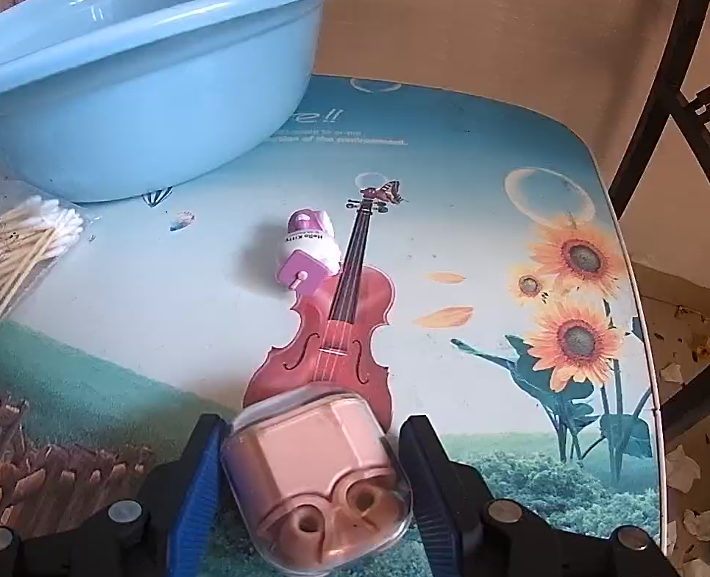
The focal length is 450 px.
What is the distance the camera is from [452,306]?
0.163m

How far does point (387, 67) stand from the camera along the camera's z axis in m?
0.663

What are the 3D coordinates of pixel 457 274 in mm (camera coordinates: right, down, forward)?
(40, -5, 173)

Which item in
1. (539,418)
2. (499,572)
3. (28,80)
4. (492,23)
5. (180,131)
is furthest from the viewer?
(492,23)

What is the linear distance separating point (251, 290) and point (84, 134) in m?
0.092

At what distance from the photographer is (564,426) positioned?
0.437ft

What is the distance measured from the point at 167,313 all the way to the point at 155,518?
0.097 metres

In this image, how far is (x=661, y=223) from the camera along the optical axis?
0.734 m

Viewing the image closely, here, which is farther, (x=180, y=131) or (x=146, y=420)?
(x=180, y=131)

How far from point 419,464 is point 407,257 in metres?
0.097

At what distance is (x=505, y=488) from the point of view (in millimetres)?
120

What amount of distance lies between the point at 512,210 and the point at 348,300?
0.095 metres

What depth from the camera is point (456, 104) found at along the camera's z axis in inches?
10.58

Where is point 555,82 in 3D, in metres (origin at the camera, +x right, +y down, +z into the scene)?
(0.320, -0.322, 0.603)

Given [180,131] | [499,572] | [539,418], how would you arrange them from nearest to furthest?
[499,572] → [539,418] → [180,131]

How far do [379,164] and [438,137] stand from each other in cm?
4.6

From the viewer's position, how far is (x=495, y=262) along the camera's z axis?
17.9 centimetres

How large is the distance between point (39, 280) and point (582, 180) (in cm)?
27.8

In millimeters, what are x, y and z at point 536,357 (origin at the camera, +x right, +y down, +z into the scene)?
(65, 24, 150)

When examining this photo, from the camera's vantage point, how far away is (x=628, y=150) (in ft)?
1.824

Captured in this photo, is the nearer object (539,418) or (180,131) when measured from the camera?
(539,418)

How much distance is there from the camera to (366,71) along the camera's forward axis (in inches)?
26.59
